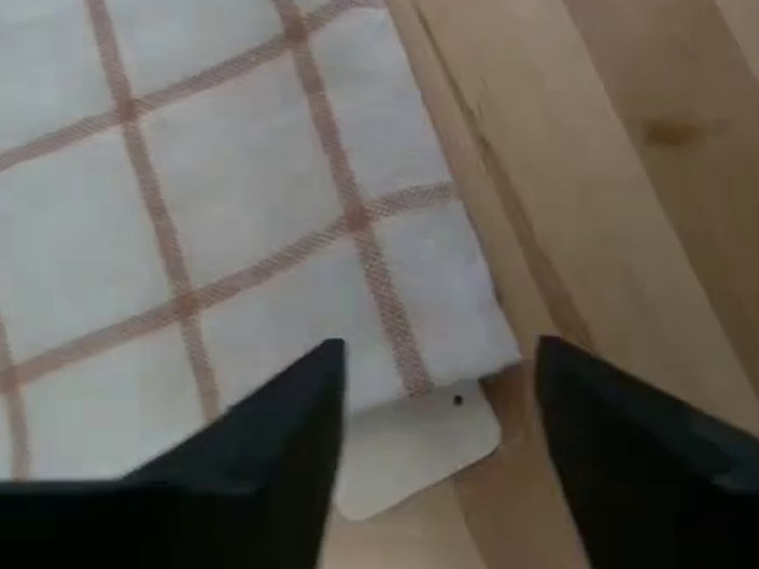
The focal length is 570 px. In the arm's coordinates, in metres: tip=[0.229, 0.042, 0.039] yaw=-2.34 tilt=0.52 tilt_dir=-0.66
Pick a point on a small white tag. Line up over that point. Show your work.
Small white tag: at (420, 460)
Where the gripper would land: (442, 362)
Offset right in the picture ≈ -0.006 m
Offset up in the picture ≈ -0.027 m
Picture right, in the arm's axes = (cos(yaw), sin(yaw)) = (cos(-2.34), sin(-2.34)) = (-0.696, -0.718)
Picture up, in the arm's axes = (-sin(yaw), cos(yaw)) = (0.718, -0.696)
Move = offset right × picture right + offset up × picture up = -0.006 × (-0.696, -0.718) + (-0.027) × (0.718, -0.696) = (-0.015, 0.023) m
New position = tip + move = (0.229, 0.042) + (-0.015, 0.023) = (0.214, 0.065) m
Length of the move = √((-0.015)² + 0.023²) = 0.027 m
Lined up to begin with (within 0.02 m)? 0.027 ≥ 0.02, so no
